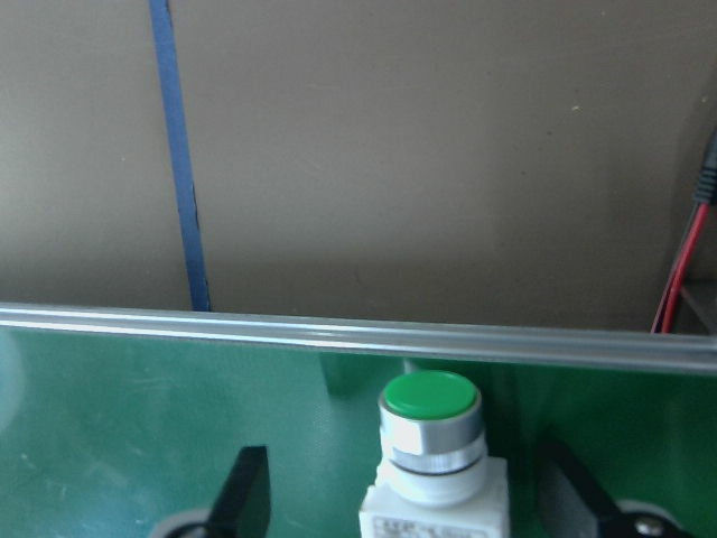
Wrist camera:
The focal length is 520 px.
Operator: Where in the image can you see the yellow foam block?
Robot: yellow foam block not visible
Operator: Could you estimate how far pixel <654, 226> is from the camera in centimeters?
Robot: 18.8
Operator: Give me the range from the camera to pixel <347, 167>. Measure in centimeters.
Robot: 21.7
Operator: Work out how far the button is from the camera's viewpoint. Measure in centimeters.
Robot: 13.0
